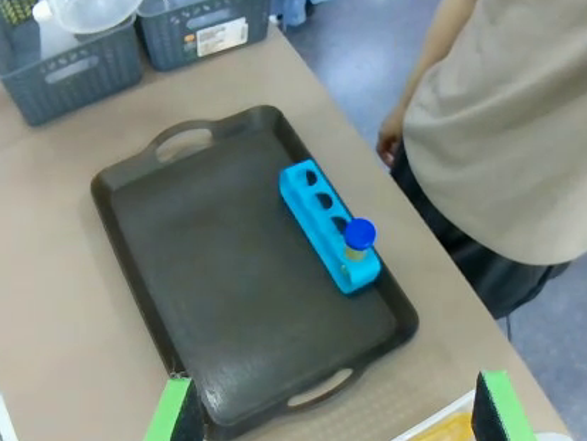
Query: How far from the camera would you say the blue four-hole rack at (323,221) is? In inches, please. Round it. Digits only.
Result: 24
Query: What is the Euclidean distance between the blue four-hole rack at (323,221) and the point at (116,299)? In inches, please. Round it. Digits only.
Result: 11
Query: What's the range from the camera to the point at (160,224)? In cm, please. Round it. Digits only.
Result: 66
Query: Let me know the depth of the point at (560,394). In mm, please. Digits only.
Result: 1430
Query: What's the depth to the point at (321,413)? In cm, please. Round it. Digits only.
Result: 56
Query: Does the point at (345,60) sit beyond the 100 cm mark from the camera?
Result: Yes
